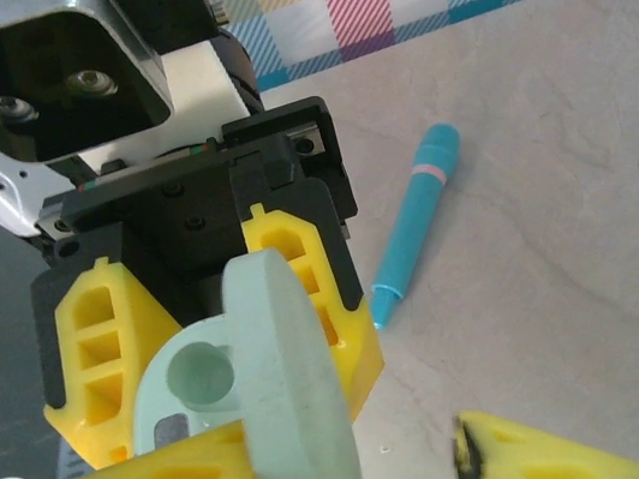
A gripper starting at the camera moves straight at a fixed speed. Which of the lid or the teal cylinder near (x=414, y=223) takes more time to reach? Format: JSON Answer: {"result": "the teal cylinder"}
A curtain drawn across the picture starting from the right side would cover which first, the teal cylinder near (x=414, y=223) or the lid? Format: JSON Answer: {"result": "the teal cylinder"}
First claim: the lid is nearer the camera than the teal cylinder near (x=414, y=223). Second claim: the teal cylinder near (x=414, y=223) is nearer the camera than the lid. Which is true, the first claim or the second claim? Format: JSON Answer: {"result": "the first claim"}
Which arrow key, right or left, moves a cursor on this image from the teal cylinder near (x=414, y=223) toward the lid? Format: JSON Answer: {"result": "left"}
